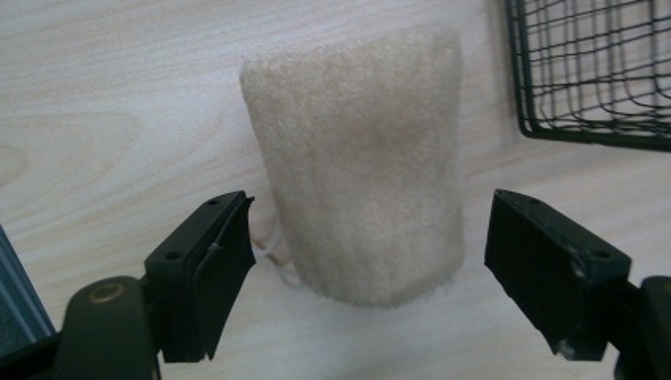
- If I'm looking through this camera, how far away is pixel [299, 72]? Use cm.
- 8.3 centimeters
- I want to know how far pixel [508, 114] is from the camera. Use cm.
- 14.9 centimeters
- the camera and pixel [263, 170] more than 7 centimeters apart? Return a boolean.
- True
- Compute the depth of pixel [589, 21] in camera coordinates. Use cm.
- 14.3 centimeters
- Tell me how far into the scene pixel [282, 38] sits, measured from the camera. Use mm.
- 137 millimeters
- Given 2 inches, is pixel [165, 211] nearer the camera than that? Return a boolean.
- False
